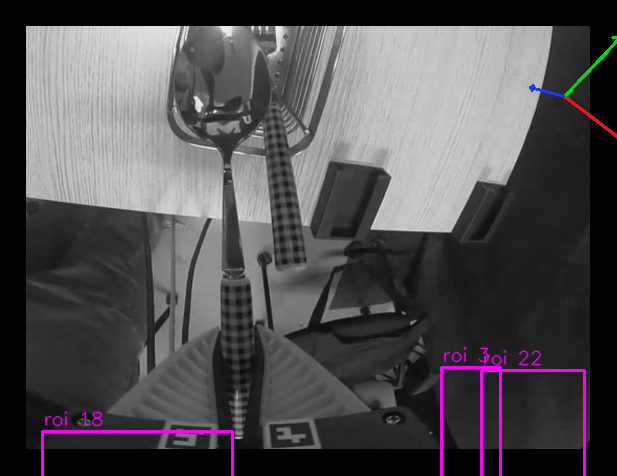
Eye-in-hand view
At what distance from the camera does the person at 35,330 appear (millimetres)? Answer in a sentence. Relative to the camera, the person at 35,330 sits at a depth of 261 mm.
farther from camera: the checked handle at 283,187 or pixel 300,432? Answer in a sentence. Checking the checked handle at 283,187 against pixel 300,432, the farther from the camera turns out to be the checked handle at 283,187.
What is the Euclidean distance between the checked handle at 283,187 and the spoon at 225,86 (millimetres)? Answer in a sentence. The straight-line distance between the checked handle at 283,187 and the spoon at 225,86 is 59 mm.
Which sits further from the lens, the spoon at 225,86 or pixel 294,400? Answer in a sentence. From the camera's viewpoint, the farther of pixel 294,400 and the spoon at 225,86 is the spoon at 225,86.
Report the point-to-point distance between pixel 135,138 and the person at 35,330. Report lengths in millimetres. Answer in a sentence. The straight-line distance between pixel 135,138 and the person at 35,330 is 252 mm.
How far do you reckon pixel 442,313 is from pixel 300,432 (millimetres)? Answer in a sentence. Measured point to point, pixel 442,313 and pixel 300,432 are 1102 mm apart.
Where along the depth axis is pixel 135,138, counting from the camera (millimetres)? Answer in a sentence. The estimated depth of pixel 135,138 from the camera is 239 mm.
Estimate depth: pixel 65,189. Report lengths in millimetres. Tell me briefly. Pixel 65,189 sits 250 mm from the camera.
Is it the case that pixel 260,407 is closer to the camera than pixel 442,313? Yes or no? yes
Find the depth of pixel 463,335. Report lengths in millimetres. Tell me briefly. The depth at pixel 463,335 is 938 mm.
